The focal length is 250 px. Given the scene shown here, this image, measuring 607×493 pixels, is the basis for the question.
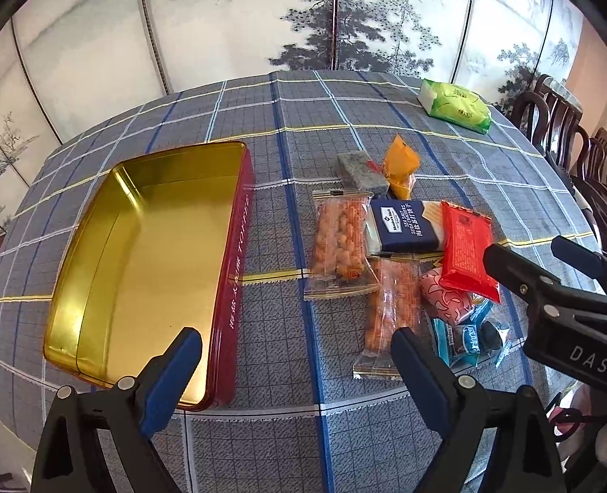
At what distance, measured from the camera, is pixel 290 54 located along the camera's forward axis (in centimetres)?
55.1

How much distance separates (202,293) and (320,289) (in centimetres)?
9.9

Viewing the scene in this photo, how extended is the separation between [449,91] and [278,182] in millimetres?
379

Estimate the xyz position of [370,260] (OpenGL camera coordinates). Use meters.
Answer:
(0.055, -0.011, -0.200)

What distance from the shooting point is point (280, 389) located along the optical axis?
15.8cm

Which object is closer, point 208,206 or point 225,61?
point 208,206

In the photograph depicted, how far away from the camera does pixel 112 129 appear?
1.297 feet

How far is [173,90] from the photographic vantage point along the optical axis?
579 mm

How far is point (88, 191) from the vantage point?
0.931ft

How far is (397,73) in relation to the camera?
632 mm

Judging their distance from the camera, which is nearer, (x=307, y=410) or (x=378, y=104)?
(x=307, y=410)

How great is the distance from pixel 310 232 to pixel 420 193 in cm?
14.2

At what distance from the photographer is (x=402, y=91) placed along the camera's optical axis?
0.43 m

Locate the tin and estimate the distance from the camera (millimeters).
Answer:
[144, 269], 210 millimeters

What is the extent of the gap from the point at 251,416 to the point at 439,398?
0.454ft

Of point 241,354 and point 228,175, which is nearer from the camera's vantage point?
point 241,354

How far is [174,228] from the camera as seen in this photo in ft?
0.77

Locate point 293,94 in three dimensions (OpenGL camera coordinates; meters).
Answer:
(-0.017, 0.279, -0.399)
